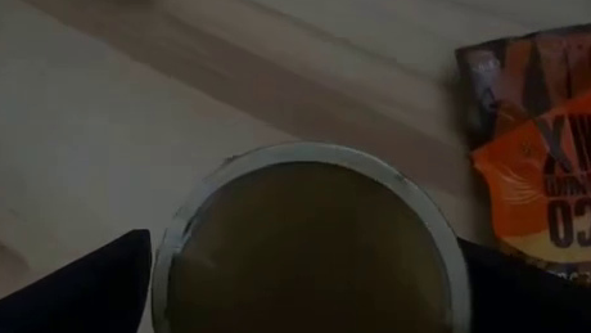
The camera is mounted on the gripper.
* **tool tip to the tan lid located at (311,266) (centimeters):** 3.0
